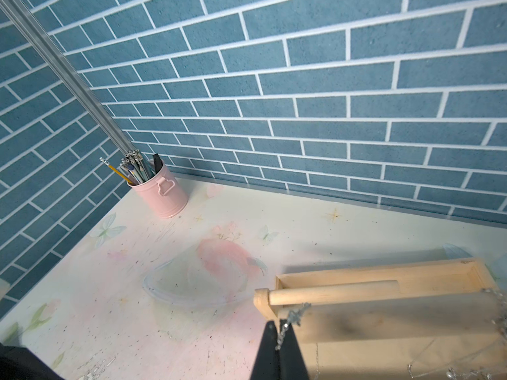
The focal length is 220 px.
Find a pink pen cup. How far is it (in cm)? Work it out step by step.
Pixel: (162, 193)
Endpoints: (150, 179), (175, 214)
Size in the image = √((175 - 150)² + (214 - 179)²) = 43 px
Actual size ≈ 11.1 cm
Depth = focal length × actual size / size in the image = 220 × 11.1 / 43 = 56.8 cm
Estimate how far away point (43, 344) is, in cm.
44.7
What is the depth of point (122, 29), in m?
0.44
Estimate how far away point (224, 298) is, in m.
0.42
